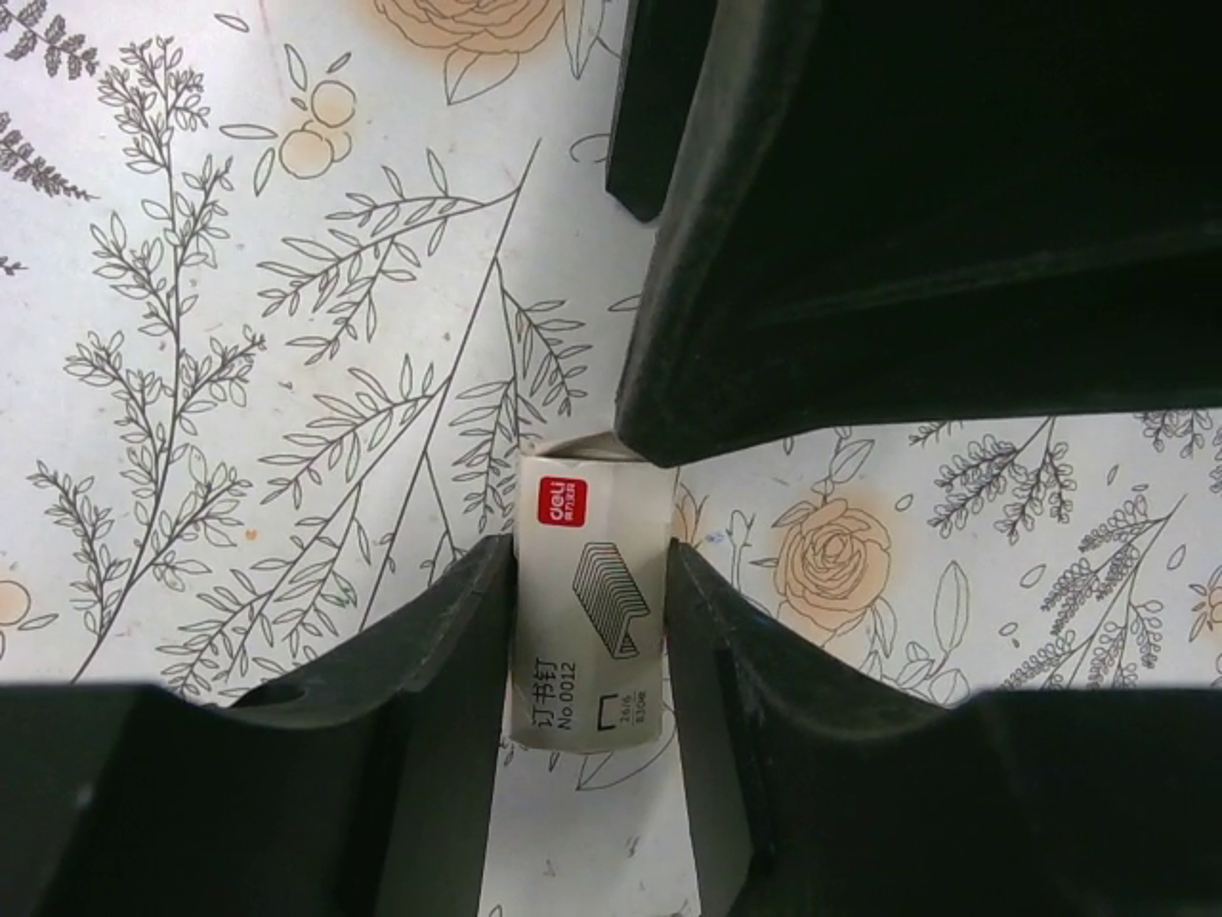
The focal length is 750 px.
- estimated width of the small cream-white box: 1.0 inches
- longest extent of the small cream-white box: 2.3 inches
